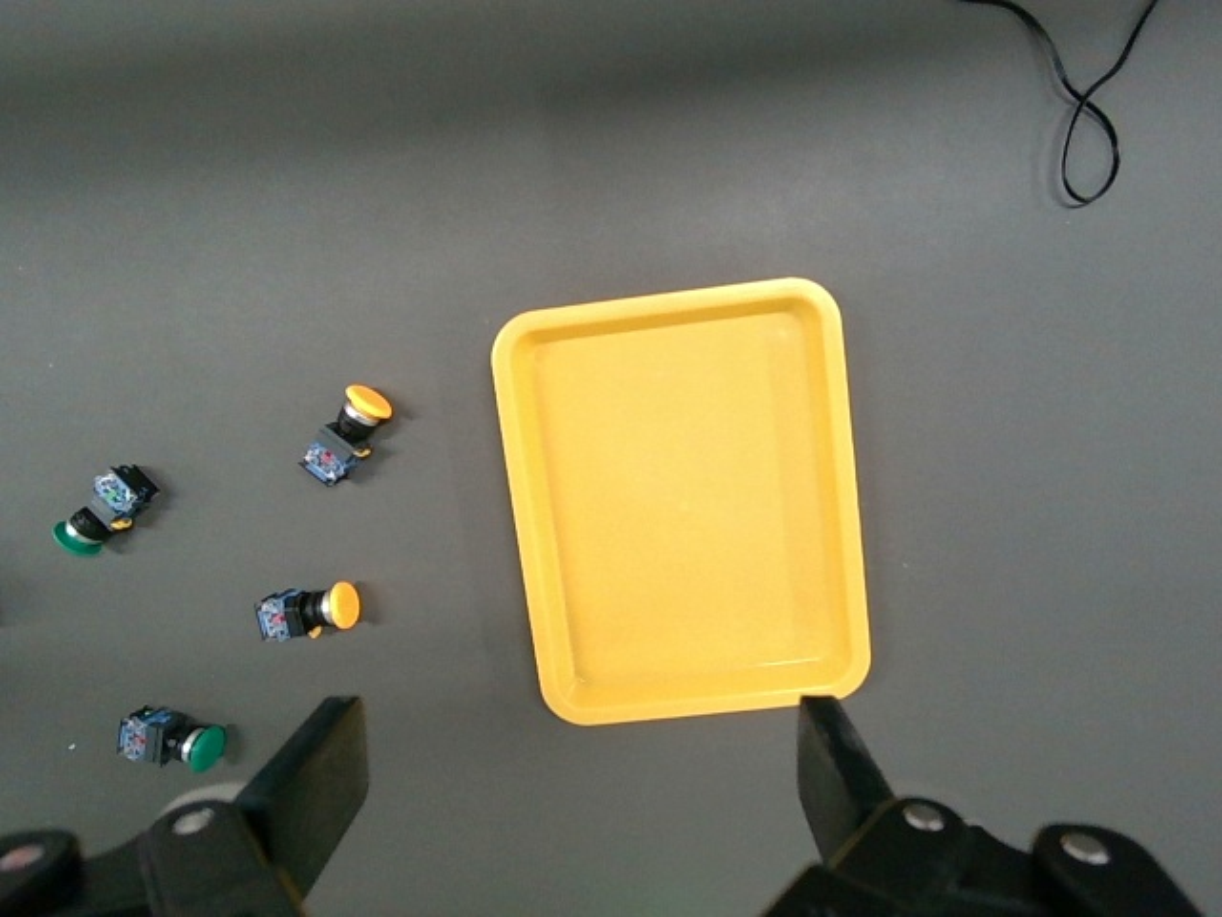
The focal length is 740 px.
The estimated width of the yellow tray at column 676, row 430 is 26 cm.
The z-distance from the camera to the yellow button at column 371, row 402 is 58 cm.
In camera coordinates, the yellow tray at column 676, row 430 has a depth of 59 cm.
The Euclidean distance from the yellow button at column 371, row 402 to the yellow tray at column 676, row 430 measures 24 cm.
